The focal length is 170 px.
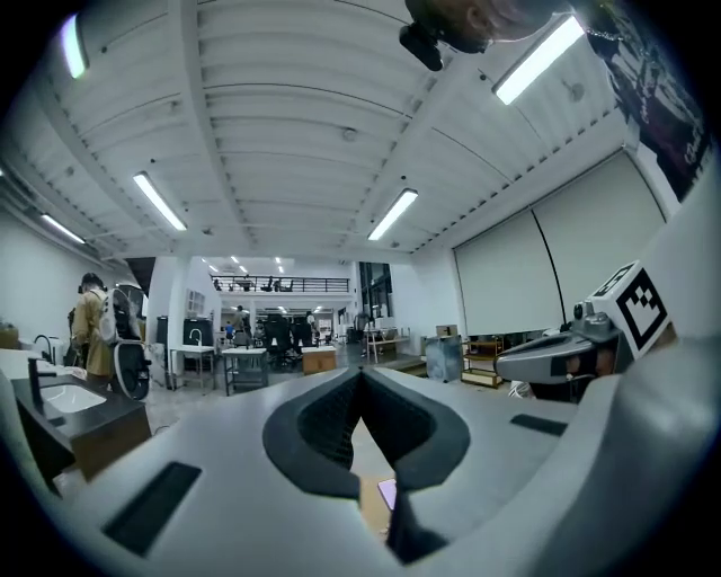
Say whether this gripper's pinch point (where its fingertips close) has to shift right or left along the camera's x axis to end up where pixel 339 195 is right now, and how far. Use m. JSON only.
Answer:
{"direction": "left", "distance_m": 0.282}

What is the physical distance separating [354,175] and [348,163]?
0.622 ft

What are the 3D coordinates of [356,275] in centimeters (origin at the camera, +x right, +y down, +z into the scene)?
(-7.6, -31.3, 491.9)

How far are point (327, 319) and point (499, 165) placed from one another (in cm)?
524.7

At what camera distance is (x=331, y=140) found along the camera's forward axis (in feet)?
4.538

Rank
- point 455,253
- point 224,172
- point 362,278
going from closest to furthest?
1. point 224,172
2. point 455,253
3. point 362,278

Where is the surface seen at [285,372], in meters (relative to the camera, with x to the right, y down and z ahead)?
(-1.492, 1.755, 3.071)

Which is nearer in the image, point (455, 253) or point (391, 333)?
point (455, 253)

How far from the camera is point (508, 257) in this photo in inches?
90.29

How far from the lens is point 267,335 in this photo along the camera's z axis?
330.4 cm

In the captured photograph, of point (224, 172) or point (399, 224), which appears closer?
point (224, 172)

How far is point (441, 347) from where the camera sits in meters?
2.806

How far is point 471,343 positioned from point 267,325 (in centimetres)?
408.7

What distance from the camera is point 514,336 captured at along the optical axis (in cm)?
221.5

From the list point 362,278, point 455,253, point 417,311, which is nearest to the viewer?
point 455,253

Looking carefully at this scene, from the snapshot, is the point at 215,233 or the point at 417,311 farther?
the point at 417,311

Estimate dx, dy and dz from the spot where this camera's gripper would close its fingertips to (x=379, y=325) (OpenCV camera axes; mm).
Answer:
(464, 871, 3833)

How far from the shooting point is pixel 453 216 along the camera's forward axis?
279.0 cm

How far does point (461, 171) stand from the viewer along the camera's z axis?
69.69 inches

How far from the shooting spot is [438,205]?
8.146 ft

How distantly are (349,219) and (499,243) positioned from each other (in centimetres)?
267.4

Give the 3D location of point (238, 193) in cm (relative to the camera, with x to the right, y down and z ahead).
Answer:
(-164.9, -127.2, 185.6)

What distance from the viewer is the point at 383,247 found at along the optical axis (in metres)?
3.929

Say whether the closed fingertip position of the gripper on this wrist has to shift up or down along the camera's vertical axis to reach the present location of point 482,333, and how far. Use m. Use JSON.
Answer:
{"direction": "down", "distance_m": 0.836}

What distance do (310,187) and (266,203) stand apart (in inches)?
28.92

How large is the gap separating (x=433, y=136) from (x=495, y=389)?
3.385 meters

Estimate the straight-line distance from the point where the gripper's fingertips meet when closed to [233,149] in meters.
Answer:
2.285
